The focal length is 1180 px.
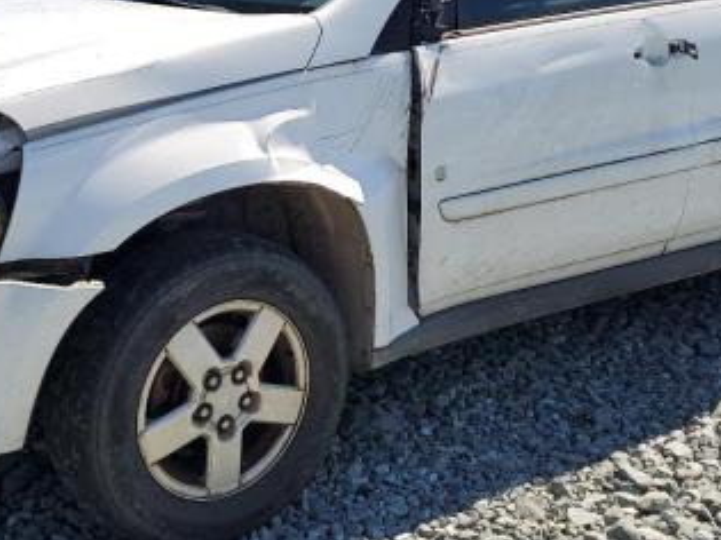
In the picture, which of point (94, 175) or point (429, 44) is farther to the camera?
point (429, 44)

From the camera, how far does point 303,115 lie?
2.87 meters

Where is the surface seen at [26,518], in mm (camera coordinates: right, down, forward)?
(-854, 631, 3054)

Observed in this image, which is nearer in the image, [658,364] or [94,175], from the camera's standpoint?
[94,175]

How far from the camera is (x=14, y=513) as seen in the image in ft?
10.1

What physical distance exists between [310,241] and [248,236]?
0.29m

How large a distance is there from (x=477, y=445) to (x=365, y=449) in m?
0.33

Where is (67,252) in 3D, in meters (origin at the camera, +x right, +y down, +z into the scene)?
(-0.63, -0.04, 2.52)

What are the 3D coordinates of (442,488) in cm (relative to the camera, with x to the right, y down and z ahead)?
(22, 59, 329)

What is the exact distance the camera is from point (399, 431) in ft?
11.8

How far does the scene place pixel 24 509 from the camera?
3095 mm

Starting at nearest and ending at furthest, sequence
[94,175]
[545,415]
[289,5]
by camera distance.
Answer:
[94,175]
[289,5]
[545,415]

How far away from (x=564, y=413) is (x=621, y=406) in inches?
8.0

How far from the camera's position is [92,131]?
2579mm

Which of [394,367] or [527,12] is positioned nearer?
[527,12]

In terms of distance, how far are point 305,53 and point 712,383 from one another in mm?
1947

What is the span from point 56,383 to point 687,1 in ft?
7.39

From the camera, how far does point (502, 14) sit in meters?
3.26

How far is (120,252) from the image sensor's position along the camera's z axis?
2759 mm

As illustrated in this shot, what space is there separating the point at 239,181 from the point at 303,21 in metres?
0.48

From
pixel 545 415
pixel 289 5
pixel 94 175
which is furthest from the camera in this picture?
pixel 545 415

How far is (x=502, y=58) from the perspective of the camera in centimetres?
318

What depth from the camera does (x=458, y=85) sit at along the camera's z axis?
3.09 metres
